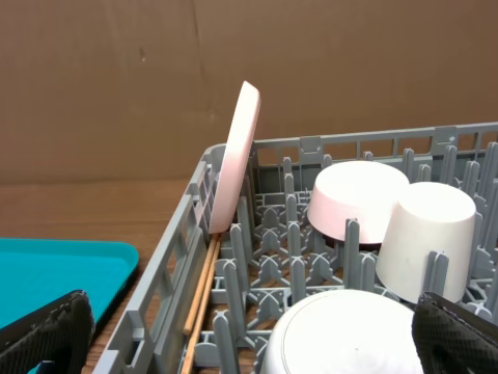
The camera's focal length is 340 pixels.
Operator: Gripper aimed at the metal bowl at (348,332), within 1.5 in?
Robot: no
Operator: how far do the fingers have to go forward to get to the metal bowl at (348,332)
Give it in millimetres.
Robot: Still 63 mm.
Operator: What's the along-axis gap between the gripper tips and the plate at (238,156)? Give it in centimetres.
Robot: Close to 23.1 cm.
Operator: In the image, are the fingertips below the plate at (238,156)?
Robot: Yes.
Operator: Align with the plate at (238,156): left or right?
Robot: Easy: left.
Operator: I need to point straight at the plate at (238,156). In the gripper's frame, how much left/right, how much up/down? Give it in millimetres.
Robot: To line the gripper up with the plate at (238,156) in its own frame, it should move 14 mm to the left and 36 mm down.
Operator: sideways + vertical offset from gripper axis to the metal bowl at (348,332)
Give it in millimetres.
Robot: The gripper should go 53 mm to the right and 80 mm down.
